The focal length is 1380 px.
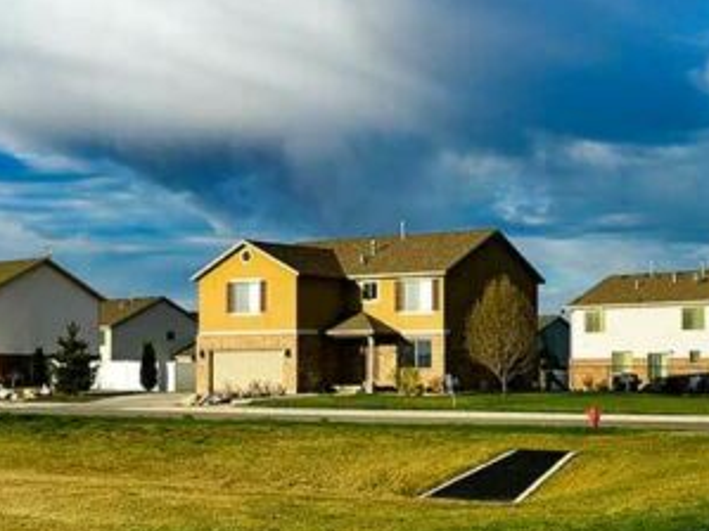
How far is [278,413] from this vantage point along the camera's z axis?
50.6 m

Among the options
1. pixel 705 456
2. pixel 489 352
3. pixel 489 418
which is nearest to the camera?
pixel 705 456

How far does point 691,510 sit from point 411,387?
47834mm

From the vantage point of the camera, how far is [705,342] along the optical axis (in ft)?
253

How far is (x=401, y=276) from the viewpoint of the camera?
70.7m

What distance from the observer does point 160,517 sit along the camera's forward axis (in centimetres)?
2289

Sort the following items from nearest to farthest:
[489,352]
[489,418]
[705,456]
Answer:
1. [705,456]
2. [489,418]
3. [489,352]

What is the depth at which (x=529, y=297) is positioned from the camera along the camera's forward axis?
2927 inches

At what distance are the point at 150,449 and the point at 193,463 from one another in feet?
10.1

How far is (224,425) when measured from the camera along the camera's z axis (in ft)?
139

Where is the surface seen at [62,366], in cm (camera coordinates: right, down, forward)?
(-1621, 560, 7565)

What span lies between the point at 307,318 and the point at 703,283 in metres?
24.0

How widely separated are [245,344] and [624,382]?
21482 mm

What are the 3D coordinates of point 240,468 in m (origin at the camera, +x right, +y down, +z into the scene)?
(-2.99, 5.33, 35.80)

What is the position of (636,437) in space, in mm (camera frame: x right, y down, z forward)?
(7038, 4320, 34637)

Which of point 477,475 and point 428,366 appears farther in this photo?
point 428,366

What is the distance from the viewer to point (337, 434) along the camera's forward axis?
3846 cm

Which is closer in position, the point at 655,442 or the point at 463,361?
the point at 655,442

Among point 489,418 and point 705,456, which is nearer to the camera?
point 705,456

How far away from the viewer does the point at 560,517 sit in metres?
19.1

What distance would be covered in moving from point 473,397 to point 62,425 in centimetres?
2250

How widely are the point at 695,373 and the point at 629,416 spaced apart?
29848 mm

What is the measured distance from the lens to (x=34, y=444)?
4218 centimetres
